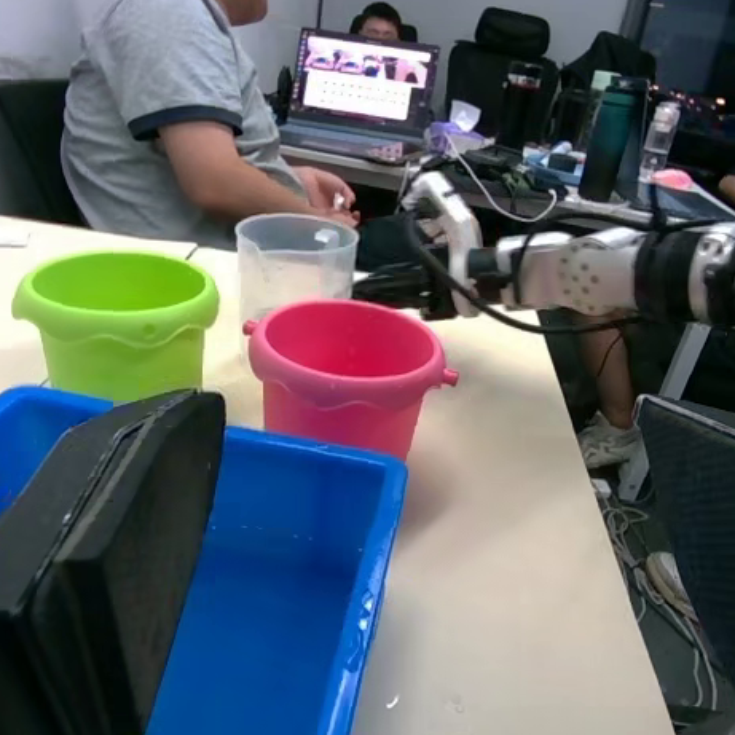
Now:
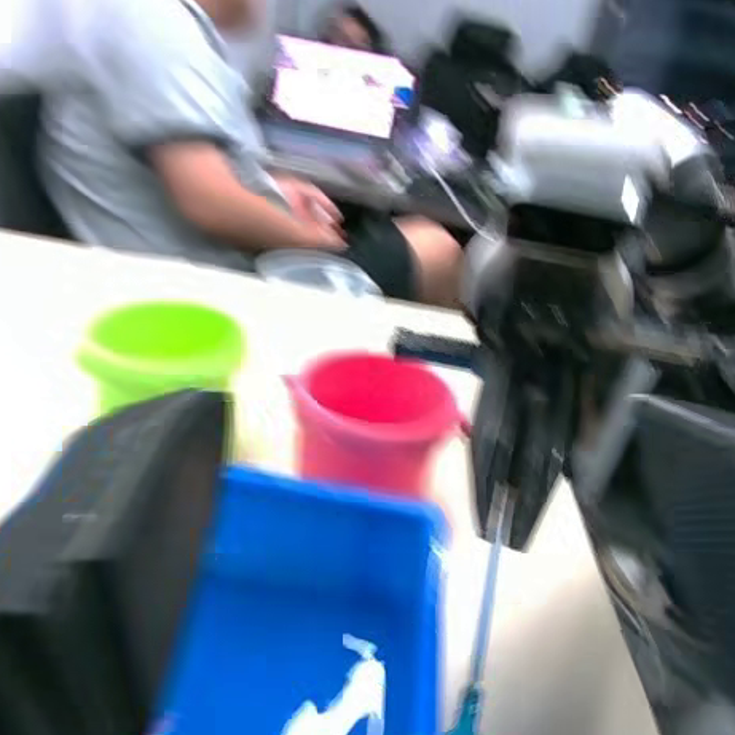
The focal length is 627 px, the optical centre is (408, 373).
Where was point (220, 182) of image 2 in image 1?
[226, 161]
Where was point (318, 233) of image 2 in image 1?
[330, 214]
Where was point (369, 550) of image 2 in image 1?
[316, 507]
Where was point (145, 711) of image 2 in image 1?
on the gripper
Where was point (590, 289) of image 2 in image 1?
moved
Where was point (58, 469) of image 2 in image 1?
on the gripper
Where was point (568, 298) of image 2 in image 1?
moved
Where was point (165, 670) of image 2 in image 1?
on the gripper
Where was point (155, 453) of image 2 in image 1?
on the gripper
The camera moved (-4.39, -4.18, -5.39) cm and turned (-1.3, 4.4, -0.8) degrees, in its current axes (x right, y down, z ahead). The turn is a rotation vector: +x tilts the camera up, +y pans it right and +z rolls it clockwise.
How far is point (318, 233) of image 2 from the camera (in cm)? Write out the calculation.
Same point in image 1: (330, 214)
Lens distortion: small
Without the rotation = (330, 214) rotated by (1.3, -4.4, 0.8) degrees = (282, 195)
Parallax in y = 195 - 233 = -38 px
Pixels from centre = 195 - 373 = -178 px
Depth = (focal length * move down - pixels from centre * move ahead) / parallax = (627 * (-4.18) - (-178) * (-5.39)) / (-38) = (-2620.86 - 959.42) / (-38) = -3580.28 / (-38) = 94.2 cm
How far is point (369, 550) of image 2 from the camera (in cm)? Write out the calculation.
Same point in image 1: (316, 507)
Lens distortion: small
Without the rotation = (316, 507) rotated by (1.3, -4.4, 0.8) degrees = (265, 492)
Parallax in x = 265 - 369 = -104 px
Pixels from centre = 265 - 408 = -143 px
Depth = (focal length * move right - pixels from centre * move ahead) / parallax = (627 * (-4.39) - (-143) * (-5.39)) / (-104) = (-2752.53 - 770.77) / (-104) = -3523.3 / (-104) = 33.9 cm
